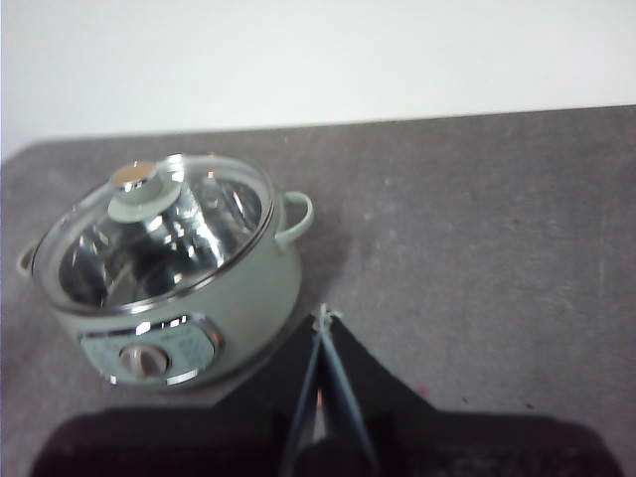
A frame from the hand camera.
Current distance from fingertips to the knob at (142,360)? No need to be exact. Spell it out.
two hundred ninety-four millimetres

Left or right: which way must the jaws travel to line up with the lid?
left

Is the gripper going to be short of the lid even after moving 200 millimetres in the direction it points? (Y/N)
Y

